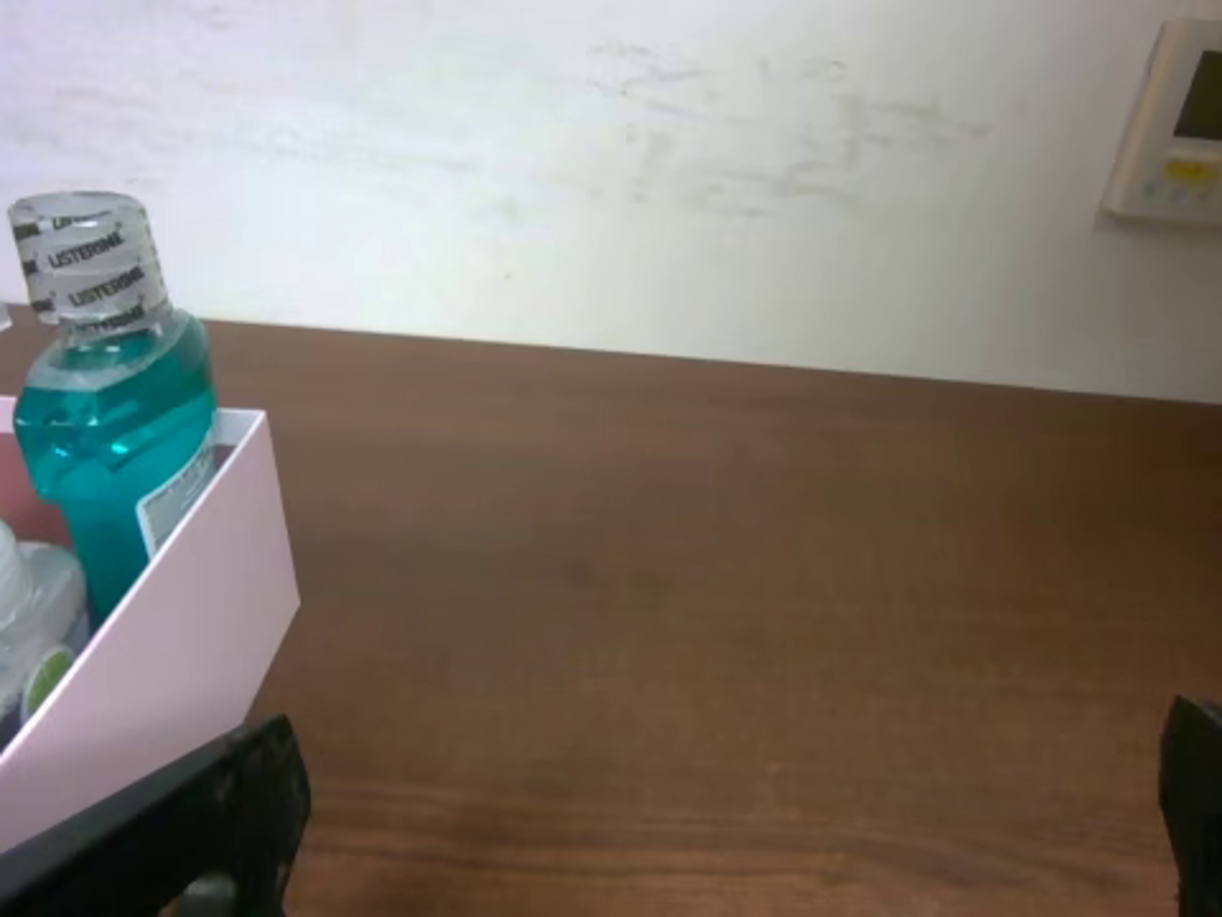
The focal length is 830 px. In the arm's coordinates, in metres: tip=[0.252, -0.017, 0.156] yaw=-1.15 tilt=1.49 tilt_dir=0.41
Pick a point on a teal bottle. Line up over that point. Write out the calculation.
Teal bottle: pixel (115, 406)
Going straight down, the gripper lands: below the image
Offset right in the image ≈ -0.163 m
Offset up in the image ≈ 0.143 m
Image right, in the arm's axes = (cos(yaw), sin(yaw)) = (cos(-1.15), sin(-1.15)) = (0.408, -0.913)
Image up, in the arm's axes = (-sin(yaw), cos(yaw)) = (0.913, 0.408)
Move = offset right × image right + offset up × image up = -0.163 × (0.408, -0.913) + 0.143 × (0.913, 0.408) = (0.064, 0.207) m
Goal = tip + move = (0.252, -0.017) + (0.064, 0.207) = (0.316, 0.190) m
Distance to move = √(0.064² + 0.207²) = 0.217 m
Lined up already (within 0.02 m)? 0.217 ≥ 0.02, so no
